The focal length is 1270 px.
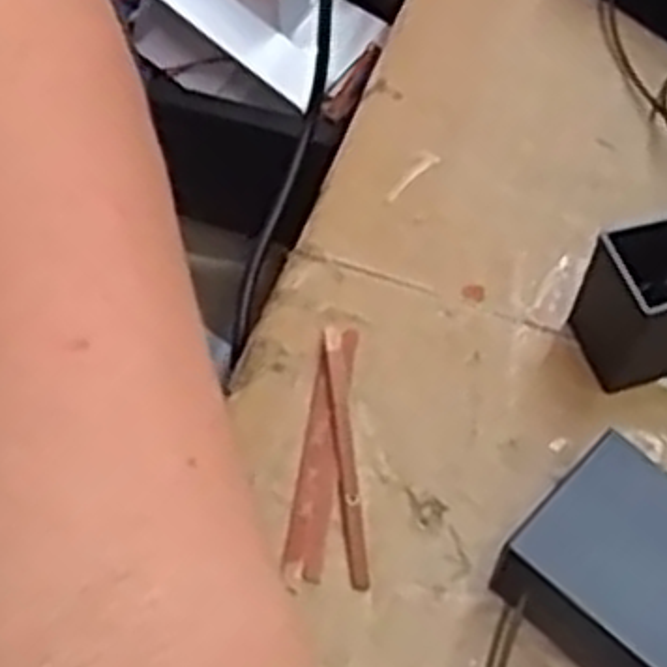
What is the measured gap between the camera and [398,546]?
0.711 feet

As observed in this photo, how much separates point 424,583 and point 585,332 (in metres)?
0.058

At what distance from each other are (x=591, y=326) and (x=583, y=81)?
0.065 m

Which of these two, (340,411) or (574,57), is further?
(574,57)

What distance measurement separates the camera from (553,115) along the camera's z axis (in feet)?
0.884

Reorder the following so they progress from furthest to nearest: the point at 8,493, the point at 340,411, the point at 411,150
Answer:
the point at 411,150, the point at 340,411, the point at 8,493

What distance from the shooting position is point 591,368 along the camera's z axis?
0.236 metres

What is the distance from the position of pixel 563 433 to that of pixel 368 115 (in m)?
0.083

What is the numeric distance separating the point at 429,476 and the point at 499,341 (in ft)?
0.102

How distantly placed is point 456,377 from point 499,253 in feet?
0.096

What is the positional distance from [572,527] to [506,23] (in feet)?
0.433

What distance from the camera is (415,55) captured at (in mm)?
275

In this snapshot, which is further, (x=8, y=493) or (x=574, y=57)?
(x=574, y=57)

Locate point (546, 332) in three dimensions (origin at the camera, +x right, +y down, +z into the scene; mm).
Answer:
(40, 0, 239)

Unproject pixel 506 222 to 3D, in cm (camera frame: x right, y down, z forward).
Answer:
(3.5, -2.2, 25.3)

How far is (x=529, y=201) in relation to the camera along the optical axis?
0.843 feet

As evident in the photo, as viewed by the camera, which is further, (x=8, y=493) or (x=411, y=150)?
(x=411, y=150)

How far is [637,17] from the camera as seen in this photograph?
0.283 m

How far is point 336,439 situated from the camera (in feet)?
0.734

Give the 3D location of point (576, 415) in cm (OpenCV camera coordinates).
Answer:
(4.4, 1.4, 23.2)

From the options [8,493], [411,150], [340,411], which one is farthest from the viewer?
[411,150]

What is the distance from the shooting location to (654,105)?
0.268m

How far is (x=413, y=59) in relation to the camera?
0.899 ft
